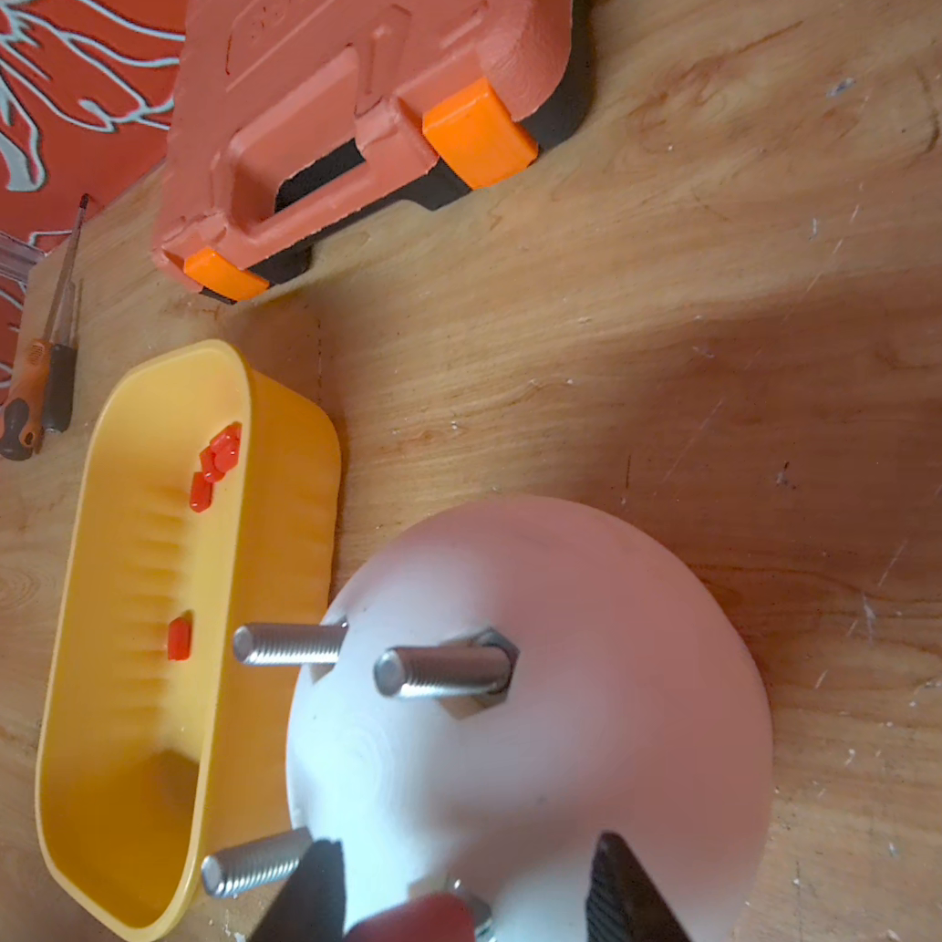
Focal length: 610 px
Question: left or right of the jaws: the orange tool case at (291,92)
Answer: Left

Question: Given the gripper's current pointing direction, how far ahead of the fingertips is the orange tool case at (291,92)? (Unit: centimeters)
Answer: Approx. 28.5 centimeters

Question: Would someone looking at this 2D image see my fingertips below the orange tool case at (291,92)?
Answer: Yes

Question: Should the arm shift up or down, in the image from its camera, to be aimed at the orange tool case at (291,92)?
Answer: Up

